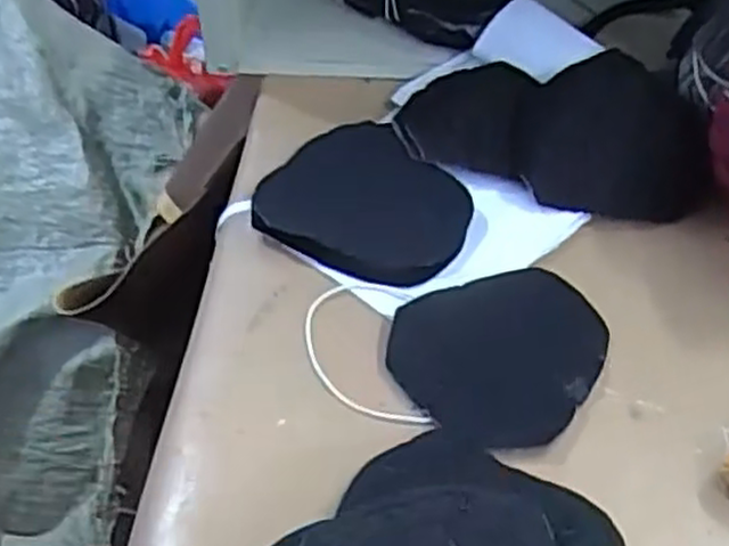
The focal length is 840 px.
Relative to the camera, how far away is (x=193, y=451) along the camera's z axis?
14.00 inches

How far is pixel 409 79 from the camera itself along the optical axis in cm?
53.0

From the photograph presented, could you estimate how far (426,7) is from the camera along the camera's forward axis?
1.740 ft

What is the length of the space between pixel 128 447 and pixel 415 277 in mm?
462

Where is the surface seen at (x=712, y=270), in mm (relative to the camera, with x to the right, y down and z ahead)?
(178, -1, 413)

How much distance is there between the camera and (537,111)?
477 mm

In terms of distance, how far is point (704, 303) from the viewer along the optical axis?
0.400 meters

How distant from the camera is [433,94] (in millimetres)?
504

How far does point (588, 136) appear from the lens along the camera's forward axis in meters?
0.466

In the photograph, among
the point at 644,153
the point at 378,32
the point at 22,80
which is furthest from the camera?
the point at 22,80

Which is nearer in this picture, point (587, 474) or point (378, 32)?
point (587, 474)

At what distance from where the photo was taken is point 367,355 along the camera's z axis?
15.07 inches

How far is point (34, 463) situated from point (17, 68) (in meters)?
0.382

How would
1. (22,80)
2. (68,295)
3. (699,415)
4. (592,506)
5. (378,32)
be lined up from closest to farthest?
1. (592,506)
2. (699,415)
3. (378,32)
4. (68,295)
5. (22,80)

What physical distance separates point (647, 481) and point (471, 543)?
0.098m

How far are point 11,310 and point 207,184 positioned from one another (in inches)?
11.67

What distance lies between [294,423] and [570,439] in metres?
0.118

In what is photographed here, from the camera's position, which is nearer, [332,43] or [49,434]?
[332,43]

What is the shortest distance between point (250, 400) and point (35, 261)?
0.517 meters

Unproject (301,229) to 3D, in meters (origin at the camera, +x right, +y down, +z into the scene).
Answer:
(-0.031, -0.021, 0.428)

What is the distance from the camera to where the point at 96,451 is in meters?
0.802

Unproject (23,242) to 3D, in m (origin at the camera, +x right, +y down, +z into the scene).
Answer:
(-0.314, -0.027, 0.820)

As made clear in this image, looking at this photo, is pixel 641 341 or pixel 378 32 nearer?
pixel 641 341
